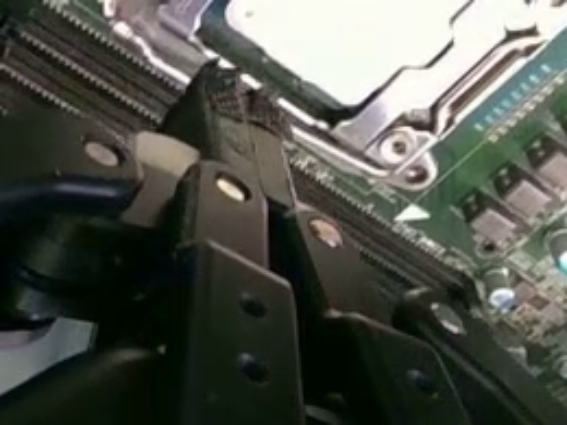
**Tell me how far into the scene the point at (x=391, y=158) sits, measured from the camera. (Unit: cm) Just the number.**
20.4

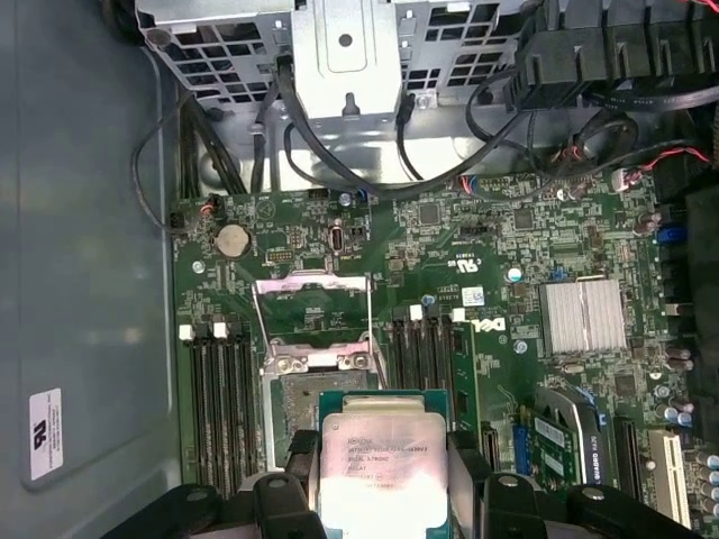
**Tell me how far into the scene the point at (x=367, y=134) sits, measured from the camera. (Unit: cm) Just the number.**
29.8

